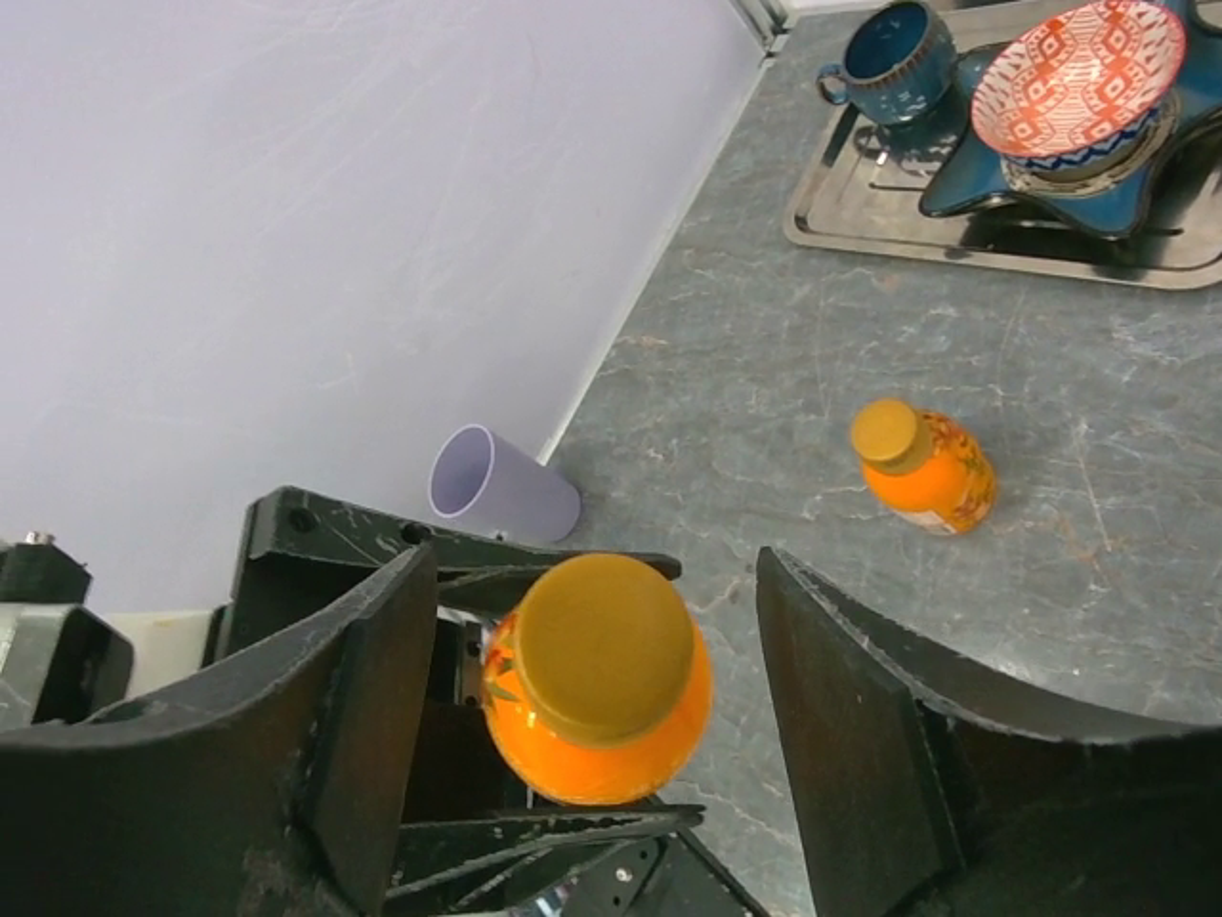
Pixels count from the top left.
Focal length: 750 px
<question>What's the grasp width for the orange bottle located at 596,667 (centimetres)? A rough figure will do.</question>
<answer>6 cm</answer>
<question>Tell me the distance from the camera to the orange bottle located at 596,667. [centimetres] A rough figure will do.</question>
<answer>17 cm</answer>
